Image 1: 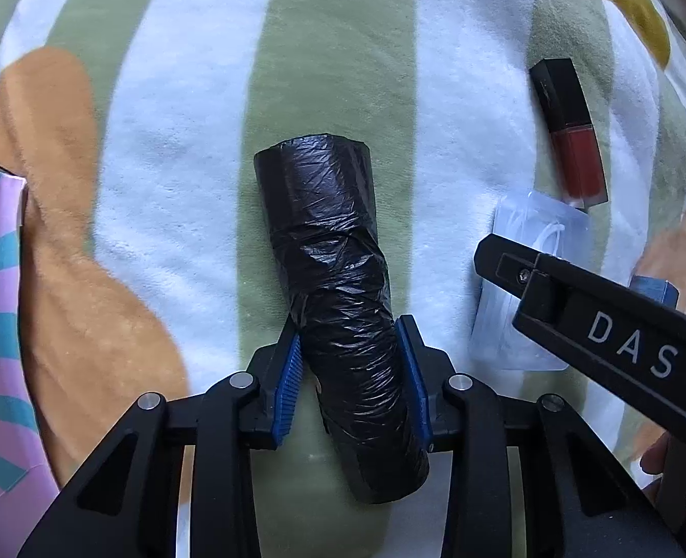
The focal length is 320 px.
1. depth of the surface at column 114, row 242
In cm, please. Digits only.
10.6
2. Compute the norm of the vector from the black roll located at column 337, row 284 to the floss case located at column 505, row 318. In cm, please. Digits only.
8.0
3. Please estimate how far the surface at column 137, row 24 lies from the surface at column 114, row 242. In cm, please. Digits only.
10.8
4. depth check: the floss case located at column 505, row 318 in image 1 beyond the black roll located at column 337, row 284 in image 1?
yes
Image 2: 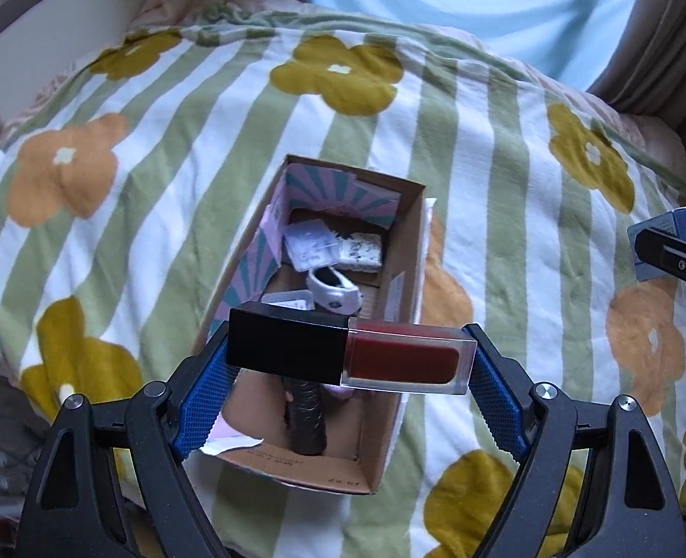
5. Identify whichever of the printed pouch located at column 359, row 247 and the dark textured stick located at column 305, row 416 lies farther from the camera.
printed pouch
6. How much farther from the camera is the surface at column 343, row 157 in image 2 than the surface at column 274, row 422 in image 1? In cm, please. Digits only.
37.7
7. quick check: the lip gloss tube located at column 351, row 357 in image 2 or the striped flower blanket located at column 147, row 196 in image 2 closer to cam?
lip gloss tube
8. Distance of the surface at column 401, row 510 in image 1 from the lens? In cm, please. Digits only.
13.5
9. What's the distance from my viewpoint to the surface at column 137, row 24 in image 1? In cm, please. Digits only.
8.9
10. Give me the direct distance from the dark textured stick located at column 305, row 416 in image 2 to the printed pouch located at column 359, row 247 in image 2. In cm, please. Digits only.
20.7
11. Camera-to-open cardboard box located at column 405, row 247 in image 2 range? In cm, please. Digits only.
33.5
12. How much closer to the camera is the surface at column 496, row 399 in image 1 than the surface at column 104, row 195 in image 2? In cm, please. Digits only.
29.0
